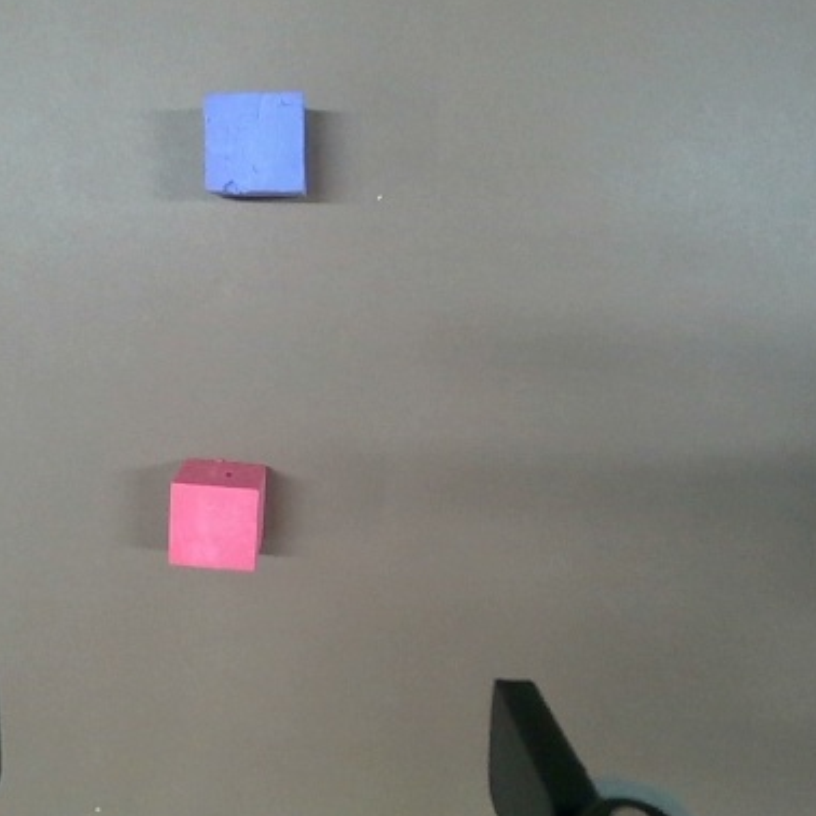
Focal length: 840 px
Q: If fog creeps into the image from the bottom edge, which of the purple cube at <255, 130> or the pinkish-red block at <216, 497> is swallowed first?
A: the pinkish-red block
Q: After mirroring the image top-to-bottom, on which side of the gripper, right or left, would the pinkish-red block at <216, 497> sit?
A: left
